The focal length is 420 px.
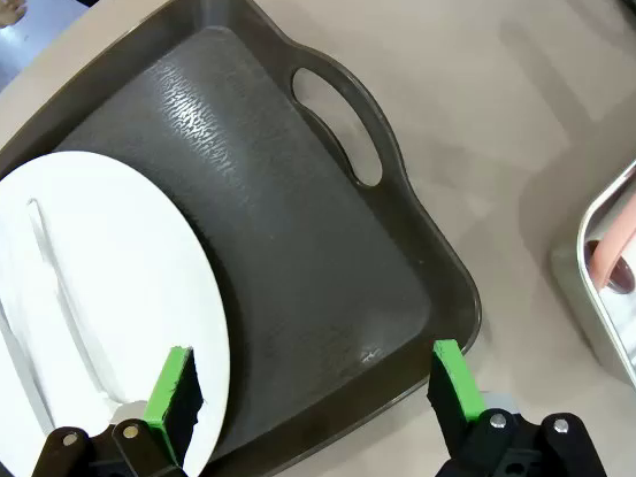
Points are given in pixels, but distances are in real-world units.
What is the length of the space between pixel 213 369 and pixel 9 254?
0.183 meters

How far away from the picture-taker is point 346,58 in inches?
9.99

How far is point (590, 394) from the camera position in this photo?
215 millimetres

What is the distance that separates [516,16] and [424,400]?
26.7 centimetres

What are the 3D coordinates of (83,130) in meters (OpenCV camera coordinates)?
(-0.171, -0.079, 0.265)

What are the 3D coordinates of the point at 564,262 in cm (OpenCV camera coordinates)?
(13.6, 1.3, 20.3)

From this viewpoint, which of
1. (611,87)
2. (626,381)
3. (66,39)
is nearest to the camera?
(626,381)

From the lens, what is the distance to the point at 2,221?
25.0 cm

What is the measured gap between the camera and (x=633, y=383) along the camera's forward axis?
16.3 centimetres

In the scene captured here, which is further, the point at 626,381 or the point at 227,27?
the point at 227,27

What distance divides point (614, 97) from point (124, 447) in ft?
1.099

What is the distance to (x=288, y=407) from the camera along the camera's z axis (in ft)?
0.760

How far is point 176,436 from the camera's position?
0.339 feet

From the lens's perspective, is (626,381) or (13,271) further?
(13,271)

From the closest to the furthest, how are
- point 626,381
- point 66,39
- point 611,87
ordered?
point 626,381, point 611,87, point 66,39

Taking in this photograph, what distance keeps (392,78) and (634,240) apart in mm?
174

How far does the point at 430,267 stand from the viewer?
0.222 metres

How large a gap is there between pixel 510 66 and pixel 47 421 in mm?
406

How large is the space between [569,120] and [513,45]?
64 millimetres

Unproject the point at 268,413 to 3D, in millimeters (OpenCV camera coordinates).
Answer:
(-29, 104, 232)

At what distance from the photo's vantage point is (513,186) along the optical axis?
0.235 meters

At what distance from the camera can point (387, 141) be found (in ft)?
0.693
